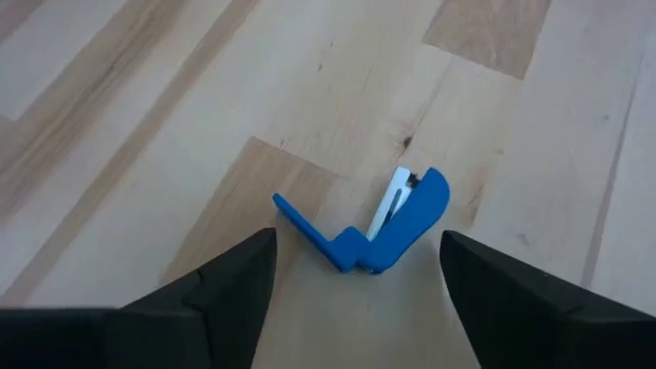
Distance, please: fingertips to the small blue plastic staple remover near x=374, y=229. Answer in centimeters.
0.7 cm from the fingertips.
